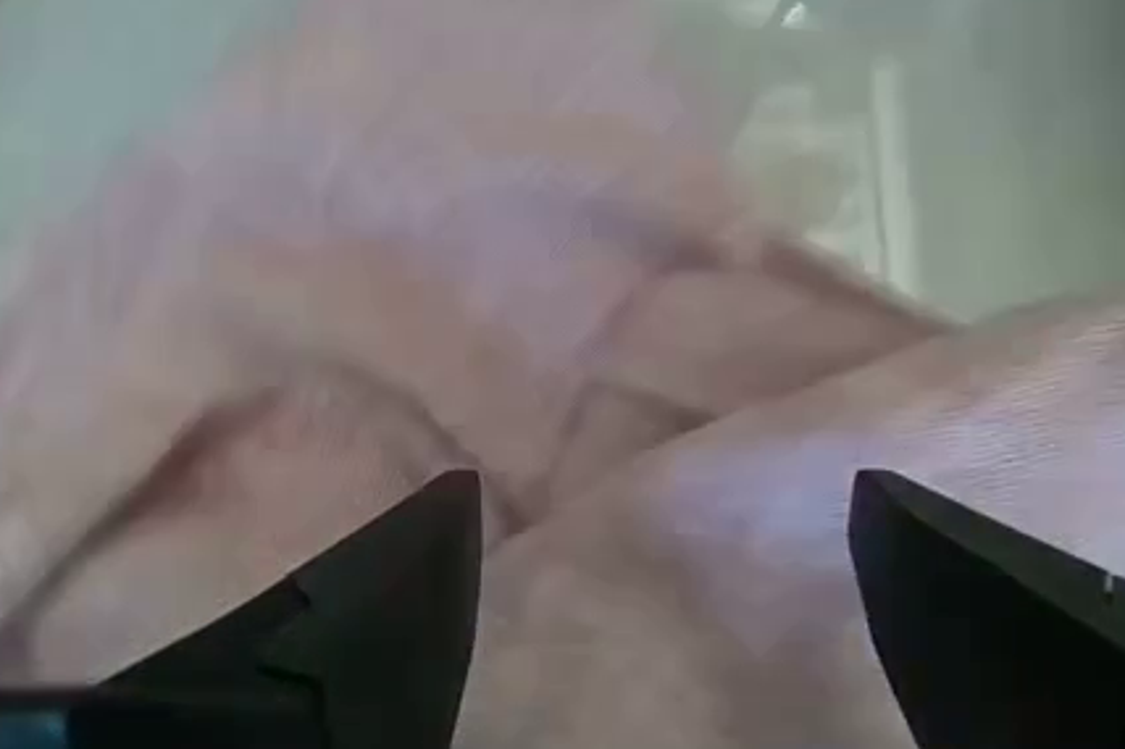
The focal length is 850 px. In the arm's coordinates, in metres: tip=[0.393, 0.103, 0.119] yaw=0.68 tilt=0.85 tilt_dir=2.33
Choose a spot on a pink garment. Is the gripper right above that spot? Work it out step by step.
Pink garment: at (619, 432)
Where the gripper would land: (677, 649)
Gap right in the picture ~ -0.014 m
Gap up in the picture ~ 0.055 m
Picture right, in the arm's axes = (cos(yaw), sin(yaw)) = (cos(0.68), sin(0.68)) = (0.778, 0.629)
Picture up, in the arm's axes = (-sin(yaw), cos(yaw)) = (-0.629, 0.778)
Move = gap right * picture right + gap up * picture up = -0.014 * (0.778, 0.629) + 0.055 * (-0.629, 0.778) = (-0.045, 0.034) m
Goal = tip + move = (0.393, 0.103) + (-0.045, 0.034) = (0.348, 0.137) m
Distance to move = sqrt((-0.045)**2 + 0.034**2) = 0.056 m
Lined up (within 0.02 m)? 0.056 >= 0.02, so no
